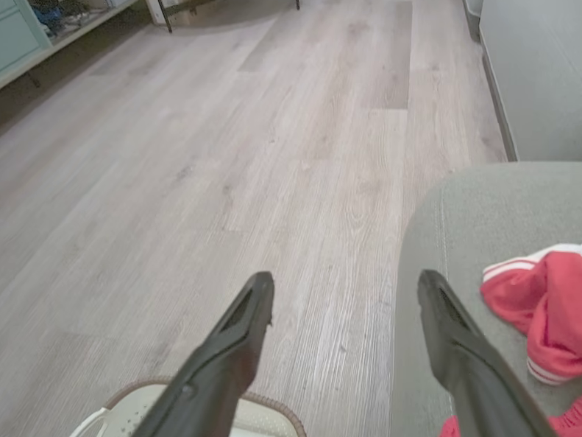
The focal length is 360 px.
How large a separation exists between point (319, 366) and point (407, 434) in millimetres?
370

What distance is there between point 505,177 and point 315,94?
105.6cm

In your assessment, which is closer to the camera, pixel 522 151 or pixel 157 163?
pixel 522 151

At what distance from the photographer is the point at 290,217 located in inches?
37.24

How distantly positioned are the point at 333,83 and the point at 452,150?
595mm

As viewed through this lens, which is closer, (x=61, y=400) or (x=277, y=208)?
(x=61, y=400)

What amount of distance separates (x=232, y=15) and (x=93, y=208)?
1.62 meters

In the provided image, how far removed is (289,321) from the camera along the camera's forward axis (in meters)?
0.74

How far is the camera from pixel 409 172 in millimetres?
989

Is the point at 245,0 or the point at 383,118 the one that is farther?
the point at 245,0

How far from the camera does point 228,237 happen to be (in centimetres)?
93.1

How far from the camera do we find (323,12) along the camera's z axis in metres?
2.06

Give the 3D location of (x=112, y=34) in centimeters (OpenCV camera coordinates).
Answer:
(-101.4, -105.6, 226.8)

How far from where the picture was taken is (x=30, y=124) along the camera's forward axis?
5.159 ft

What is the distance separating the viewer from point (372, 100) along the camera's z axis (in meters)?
1.30

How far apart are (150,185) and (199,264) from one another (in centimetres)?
38.0

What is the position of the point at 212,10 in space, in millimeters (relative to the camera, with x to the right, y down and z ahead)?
(-468, -1261, 2332)

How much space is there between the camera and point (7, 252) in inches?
41.02

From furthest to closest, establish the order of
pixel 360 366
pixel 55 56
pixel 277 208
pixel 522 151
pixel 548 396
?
pixel 55 56
pixel 277 208
pixel 522 151
pixel 360 366
pixel 548 396

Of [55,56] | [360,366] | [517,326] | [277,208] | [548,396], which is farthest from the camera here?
[55,56]

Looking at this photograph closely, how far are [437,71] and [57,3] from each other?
1.82 meters

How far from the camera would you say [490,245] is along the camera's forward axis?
0.35 meters

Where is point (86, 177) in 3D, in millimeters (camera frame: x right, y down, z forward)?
(-621, -124, 1227)
